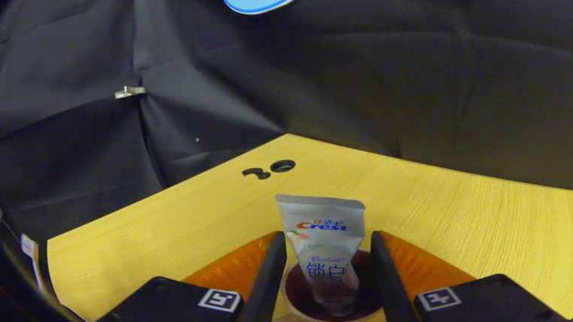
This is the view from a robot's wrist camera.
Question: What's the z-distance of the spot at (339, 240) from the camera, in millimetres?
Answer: 121 mm.

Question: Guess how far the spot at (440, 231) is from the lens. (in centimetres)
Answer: 24.5 cm.

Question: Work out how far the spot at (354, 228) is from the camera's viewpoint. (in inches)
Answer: 4.7 in.

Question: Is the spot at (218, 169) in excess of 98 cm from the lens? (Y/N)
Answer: N.

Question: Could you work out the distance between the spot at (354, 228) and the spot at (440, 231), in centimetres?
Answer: 20.7 cm.

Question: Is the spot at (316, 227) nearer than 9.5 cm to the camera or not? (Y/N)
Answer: N.

